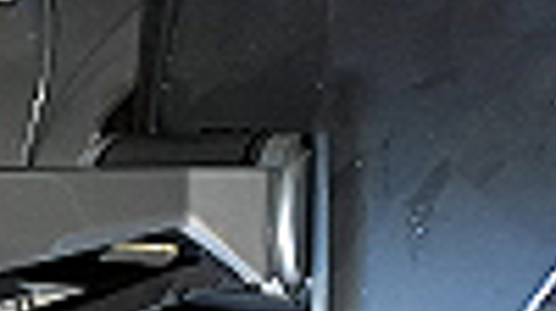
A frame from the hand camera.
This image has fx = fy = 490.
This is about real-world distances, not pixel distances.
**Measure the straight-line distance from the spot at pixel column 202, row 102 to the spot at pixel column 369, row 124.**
It's about 17.1 centimetres.

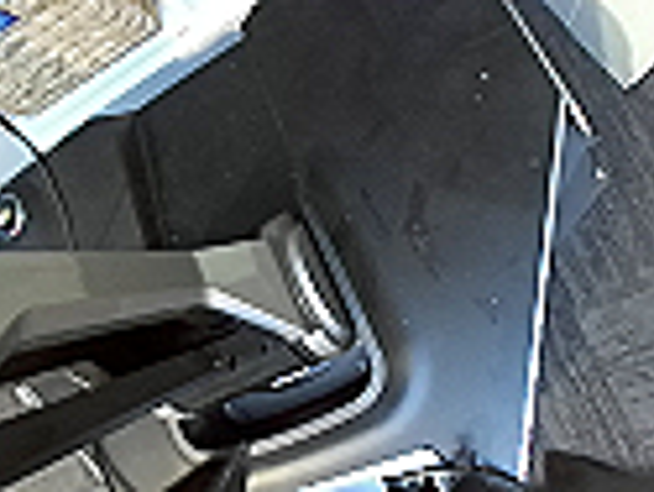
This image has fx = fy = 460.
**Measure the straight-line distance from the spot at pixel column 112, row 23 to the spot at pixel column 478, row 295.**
It's about 64.0 centimetres.

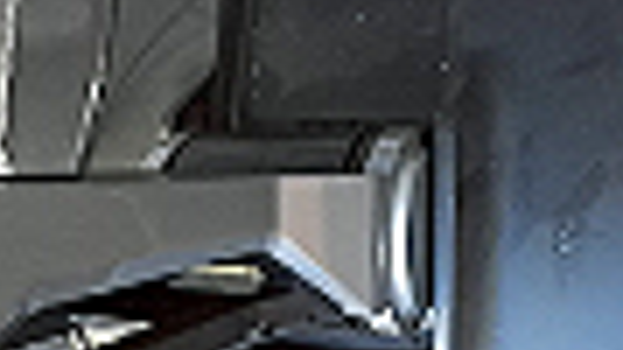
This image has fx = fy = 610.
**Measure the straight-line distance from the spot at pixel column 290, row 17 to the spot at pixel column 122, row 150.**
It's about 17.8 centimetres.

